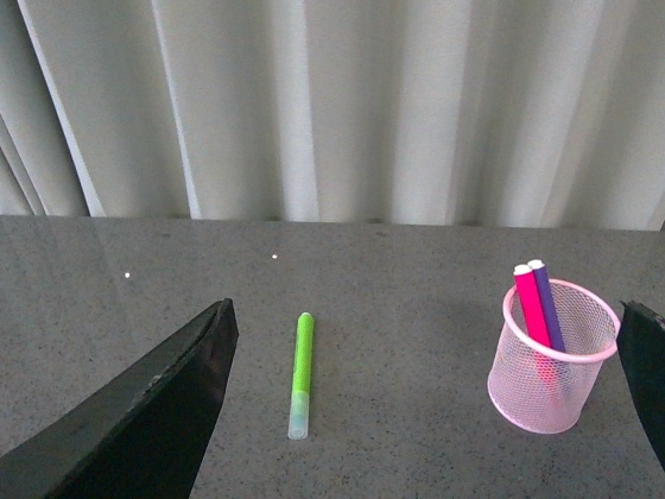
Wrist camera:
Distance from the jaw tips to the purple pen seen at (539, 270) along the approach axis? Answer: Roughly 22.8 centimetres.
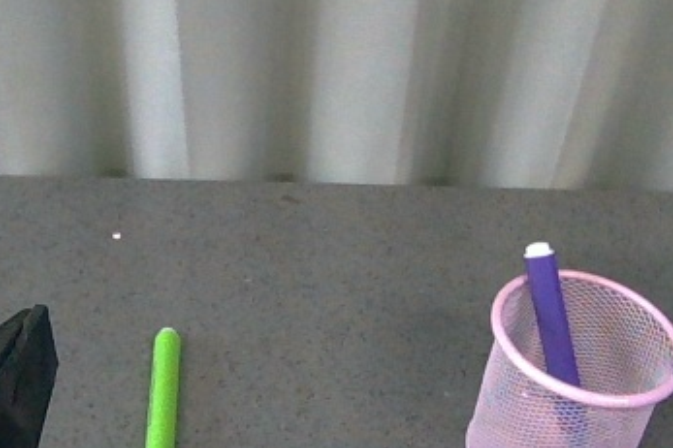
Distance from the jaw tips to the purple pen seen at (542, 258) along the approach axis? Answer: Roughly 23.7 centimetres.
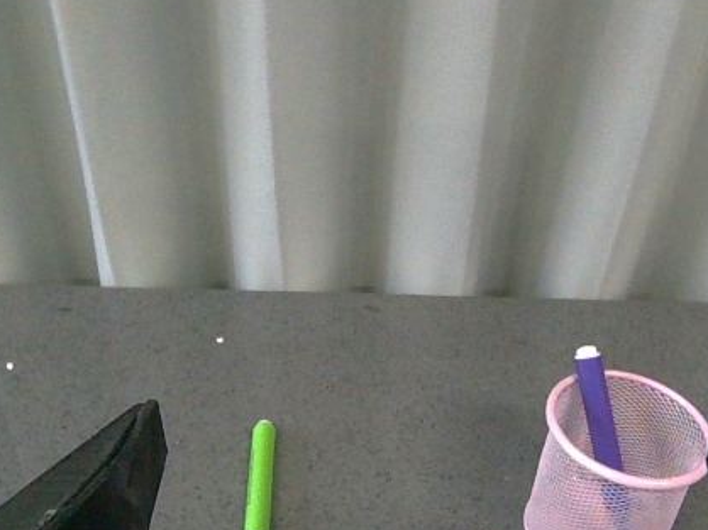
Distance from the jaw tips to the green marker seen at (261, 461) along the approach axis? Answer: Roughly 25.6 centimetres.
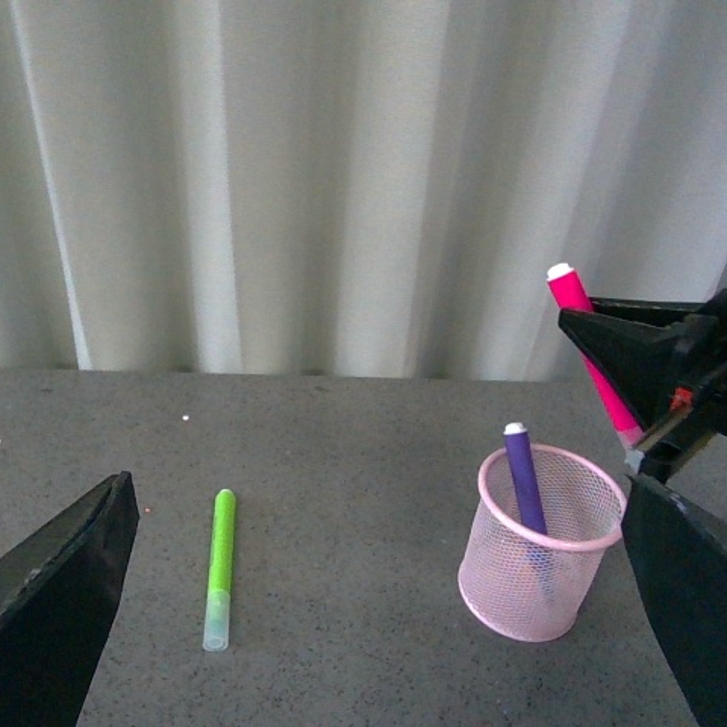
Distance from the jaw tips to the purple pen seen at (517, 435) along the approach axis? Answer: Roughly 23.7 centimetres.
